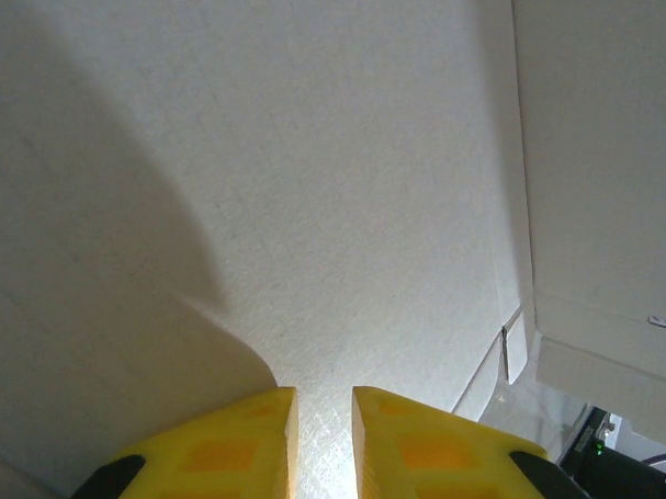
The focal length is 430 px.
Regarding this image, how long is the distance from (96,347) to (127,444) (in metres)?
0.019

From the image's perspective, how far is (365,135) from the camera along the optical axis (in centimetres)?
9.3

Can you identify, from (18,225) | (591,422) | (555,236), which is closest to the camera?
(18,225)

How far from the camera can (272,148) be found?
76 millimetres

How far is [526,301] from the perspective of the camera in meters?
0.200

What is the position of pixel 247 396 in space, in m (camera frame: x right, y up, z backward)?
(-0.017, -0.029, -0.084)

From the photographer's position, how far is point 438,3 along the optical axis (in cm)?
10.2

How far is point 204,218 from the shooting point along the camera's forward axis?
0.225 ft

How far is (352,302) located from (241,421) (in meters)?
0.040

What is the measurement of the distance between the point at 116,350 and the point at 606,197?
0.504 ft

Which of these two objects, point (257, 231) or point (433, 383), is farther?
point (433, 383)

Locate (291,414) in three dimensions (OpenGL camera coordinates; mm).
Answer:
(-8, -30, -79)

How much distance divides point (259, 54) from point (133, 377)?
5.5 centimetres

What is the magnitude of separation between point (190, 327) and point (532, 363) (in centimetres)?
21.6

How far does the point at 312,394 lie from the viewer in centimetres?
9.9

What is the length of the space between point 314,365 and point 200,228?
45 mm

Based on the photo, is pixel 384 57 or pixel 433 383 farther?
pixel 433 383

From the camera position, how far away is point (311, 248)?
0.290 ft

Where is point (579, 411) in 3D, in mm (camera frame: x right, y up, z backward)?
(227, -150, -400)

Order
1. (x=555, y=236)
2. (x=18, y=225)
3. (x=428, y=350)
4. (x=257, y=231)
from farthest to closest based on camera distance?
(x=555, y=236) → (x=428, y=350) → (x=257, y=231) → (x=18, y=225)

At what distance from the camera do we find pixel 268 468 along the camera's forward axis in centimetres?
6.0

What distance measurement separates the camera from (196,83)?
0.209 ft

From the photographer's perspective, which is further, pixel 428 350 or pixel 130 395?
pixel 428 350
